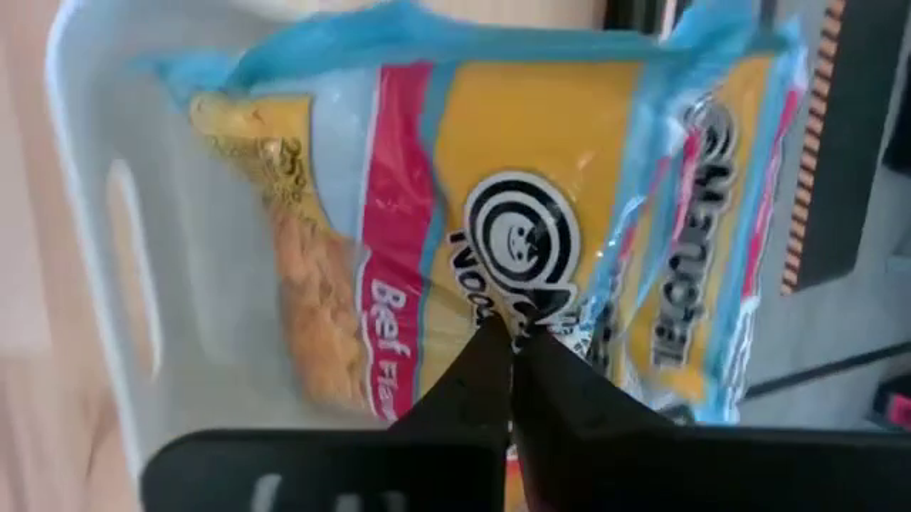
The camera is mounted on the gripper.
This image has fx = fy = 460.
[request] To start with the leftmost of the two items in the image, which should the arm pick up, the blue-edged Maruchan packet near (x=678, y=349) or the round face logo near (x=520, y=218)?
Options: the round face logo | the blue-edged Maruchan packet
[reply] the round face logo
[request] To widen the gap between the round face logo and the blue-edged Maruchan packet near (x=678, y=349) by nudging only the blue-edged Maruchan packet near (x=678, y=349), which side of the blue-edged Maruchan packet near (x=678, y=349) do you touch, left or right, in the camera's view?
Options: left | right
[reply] left
